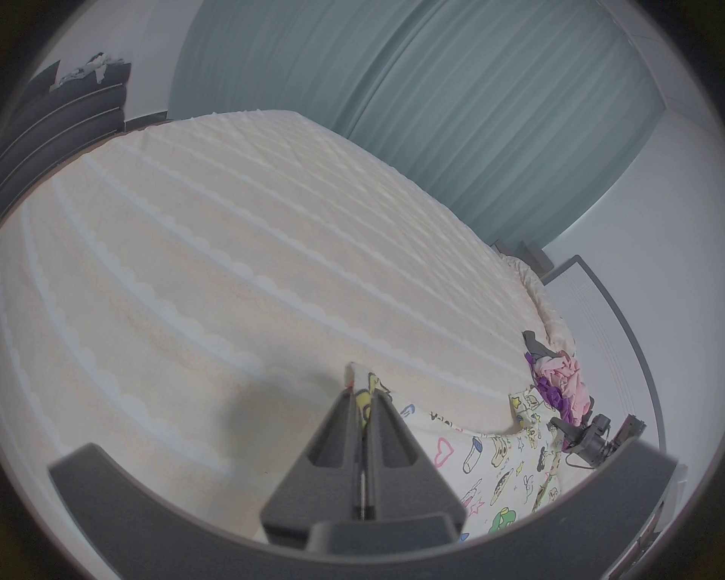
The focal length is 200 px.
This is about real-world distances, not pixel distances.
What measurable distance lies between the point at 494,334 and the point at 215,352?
0.510 meters

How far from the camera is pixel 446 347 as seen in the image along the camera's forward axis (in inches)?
11.05

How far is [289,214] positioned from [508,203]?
4.907 ft

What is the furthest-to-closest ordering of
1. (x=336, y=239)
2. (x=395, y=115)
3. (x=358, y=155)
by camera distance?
(x=395, y=115)
(x=358, y=155)
(x=336, y=239)

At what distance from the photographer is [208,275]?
16.0 cm

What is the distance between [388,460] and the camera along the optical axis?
49 mm

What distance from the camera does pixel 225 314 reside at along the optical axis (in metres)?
0.151

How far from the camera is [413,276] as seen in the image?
0.346 m

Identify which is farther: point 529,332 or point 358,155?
point 358,155

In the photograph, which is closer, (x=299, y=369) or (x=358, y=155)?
(x=299, y=369)

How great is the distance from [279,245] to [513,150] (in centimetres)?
146.7

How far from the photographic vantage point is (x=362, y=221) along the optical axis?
0.367m

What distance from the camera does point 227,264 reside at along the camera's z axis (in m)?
0.177

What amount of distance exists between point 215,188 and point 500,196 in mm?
1525

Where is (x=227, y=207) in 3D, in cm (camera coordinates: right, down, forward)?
(-17.8, -11.0, 21.8)

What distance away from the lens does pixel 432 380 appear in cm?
22.9

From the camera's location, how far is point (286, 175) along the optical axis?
1.097 feet

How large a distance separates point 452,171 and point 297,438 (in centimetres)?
141.3

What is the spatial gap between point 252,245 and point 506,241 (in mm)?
1728

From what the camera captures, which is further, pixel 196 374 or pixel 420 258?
pixel 420 258

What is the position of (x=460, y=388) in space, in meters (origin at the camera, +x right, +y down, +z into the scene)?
(0.143, 0.143, 0.246)

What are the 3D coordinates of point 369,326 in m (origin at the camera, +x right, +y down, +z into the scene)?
(0.009, 0.044, 0.229)

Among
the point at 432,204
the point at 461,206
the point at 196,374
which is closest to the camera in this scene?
the point at 196,374
